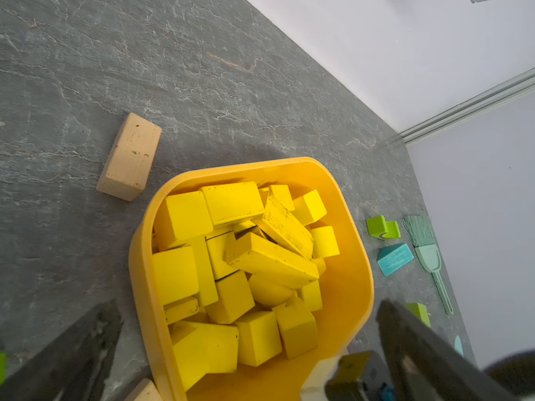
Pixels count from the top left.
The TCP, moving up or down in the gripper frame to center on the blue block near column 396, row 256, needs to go 0.237 m down.
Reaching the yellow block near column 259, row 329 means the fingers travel 0.016 m right, 0.124 m down and 0.078 m forward.
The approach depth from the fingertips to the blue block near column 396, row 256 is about 0.270 m.
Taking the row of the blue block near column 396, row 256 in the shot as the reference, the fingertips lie below it.
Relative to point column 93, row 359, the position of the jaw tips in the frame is higher.
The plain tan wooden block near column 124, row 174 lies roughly 0.145 m from the fingertips.
